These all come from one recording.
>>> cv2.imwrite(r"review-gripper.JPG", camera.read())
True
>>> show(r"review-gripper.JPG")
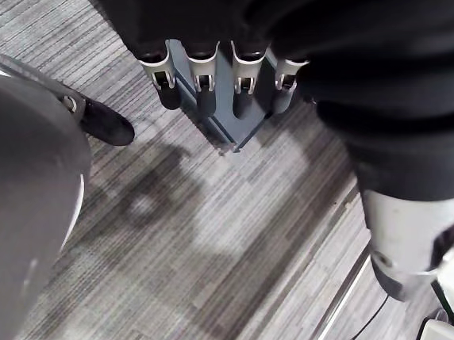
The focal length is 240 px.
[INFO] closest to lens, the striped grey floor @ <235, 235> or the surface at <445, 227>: the surface at <445, 227>
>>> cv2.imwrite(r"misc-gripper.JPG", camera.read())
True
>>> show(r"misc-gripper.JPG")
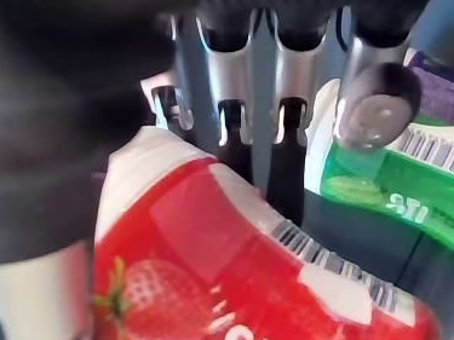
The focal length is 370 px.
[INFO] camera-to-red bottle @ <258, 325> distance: 8 centimetres
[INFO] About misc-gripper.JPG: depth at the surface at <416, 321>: 9 centimetres
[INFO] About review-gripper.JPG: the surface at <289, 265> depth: 73 centimetres
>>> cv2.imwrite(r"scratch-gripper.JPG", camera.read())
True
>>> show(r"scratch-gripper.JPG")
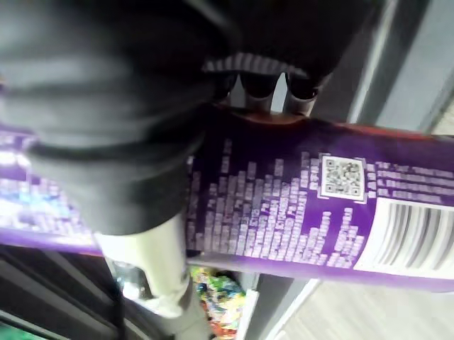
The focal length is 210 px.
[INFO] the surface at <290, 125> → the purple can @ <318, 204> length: 4 centimetres
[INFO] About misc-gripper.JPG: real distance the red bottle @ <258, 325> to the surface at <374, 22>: 7 centimetres
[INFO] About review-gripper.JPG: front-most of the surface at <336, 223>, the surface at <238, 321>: the surface at <238, 321>
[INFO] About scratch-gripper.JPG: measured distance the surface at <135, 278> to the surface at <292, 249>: 6 centimetres
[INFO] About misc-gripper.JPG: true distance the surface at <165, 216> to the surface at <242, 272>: 2 centimetres
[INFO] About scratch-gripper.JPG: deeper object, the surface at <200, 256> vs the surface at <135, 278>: the surface at <200, 256>
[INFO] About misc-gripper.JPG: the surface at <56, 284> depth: 7 centimetres
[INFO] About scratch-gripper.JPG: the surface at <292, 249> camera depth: 8 centimetres
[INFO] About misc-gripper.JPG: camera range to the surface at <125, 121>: 6 centimetres
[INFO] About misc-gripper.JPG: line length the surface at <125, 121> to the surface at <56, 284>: 3 centimetres
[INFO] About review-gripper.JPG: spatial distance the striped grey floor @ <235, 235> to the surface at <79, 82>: 50 centimetres
